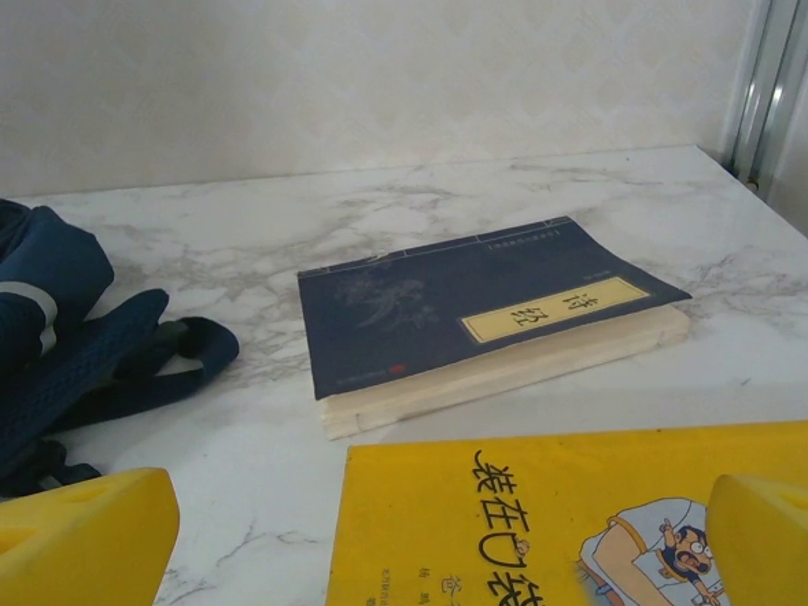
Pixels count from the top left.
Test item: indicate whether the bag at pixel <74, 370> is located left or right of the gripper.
Left, judging by the image.
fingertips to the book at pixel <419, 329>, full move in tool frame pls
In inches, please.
Move 0.5 in to the left, 2.4 in down and 6.8 in forward.
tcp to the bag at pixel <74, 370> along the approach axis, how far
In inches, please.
The bag at pixel <74, 370> is 4.9 in ahead.
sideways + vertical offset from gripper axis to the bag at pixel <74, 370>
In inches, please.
The in-plane displacement from the gripper axis to the bag at pixel <74, 370> amounts to 6.3 in to the left and 2.2 in down.
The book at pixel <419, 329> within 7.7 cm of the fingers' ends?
no
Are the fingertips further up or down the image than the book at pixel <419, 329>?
In the image, the fingertips appear further down.
